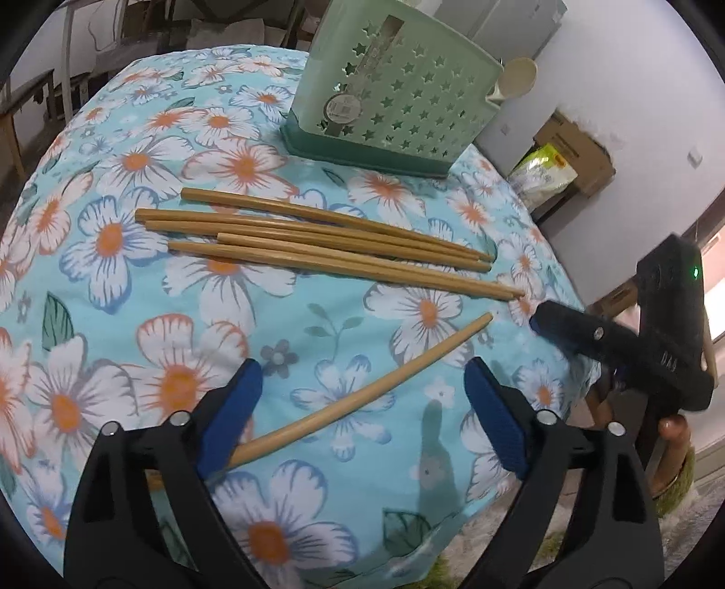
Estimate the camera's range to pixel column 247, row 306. roughly 4.6 inches
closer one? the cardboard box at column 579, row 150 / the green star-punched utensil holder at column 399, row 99 the green star-punched utensil holder
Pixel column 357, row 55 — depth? roughly 5.2 inches
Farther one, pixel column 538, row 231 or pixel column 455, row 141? pixel column 538, row 231
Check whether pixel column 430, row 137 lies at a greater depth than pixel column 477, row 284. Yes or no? yes
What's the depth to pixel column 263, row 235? roughly 5.4 inches
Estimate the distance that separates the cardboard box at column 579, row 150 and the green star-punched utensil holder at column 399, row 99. roughly 64.1 inches
